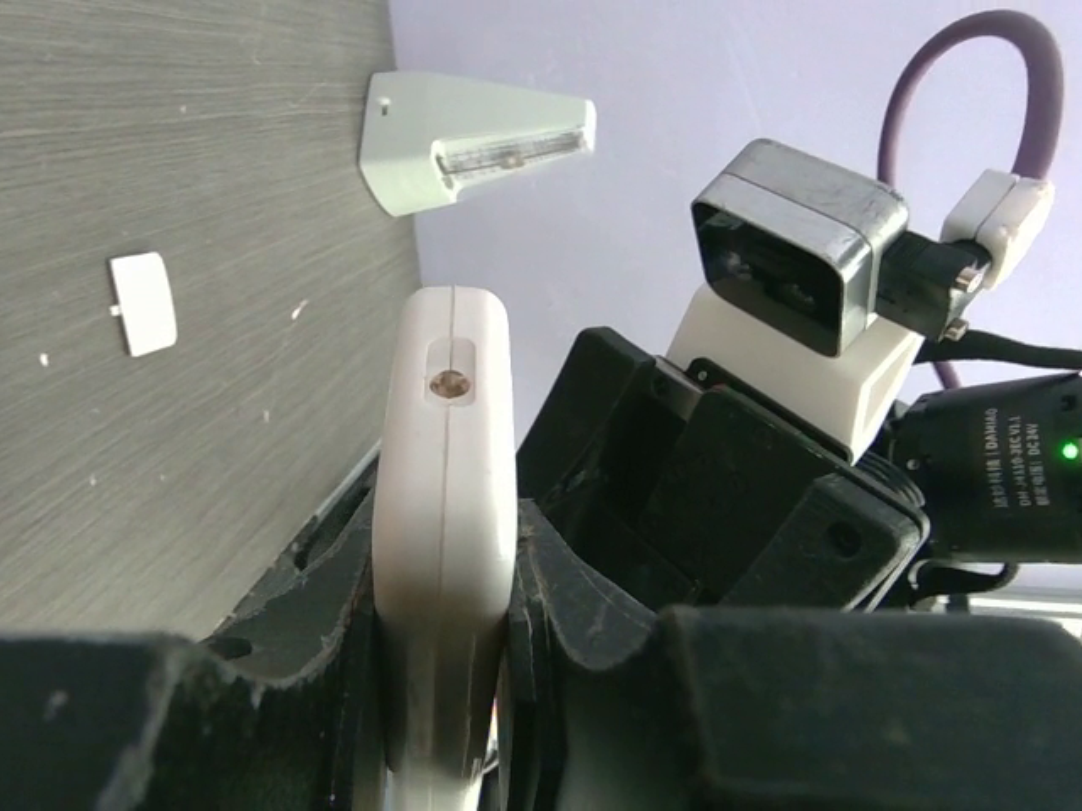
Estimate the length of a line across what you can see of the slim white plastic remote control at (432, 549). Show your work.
Physical size: about 1.6 cm
Edge pixels: (372, 549), (514, 549)
Apparent size = 514 - 372 = 142 px
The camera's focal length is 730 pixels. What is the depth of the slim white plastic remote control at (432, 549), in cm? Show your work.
Depth = focal length * physical size / apparent size = 730 * 1.6 / 142 = 8.2 cm
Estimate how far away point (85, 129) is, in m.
0.336
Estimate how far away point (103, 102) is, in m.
0.346
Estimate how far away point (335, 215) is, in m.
0.594
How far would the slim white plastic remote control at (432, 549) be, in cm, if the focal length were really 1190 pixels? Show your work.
Depth = focal length * physical size / apparent size = 1190 * 1.6 / 142 = 13.4 cm
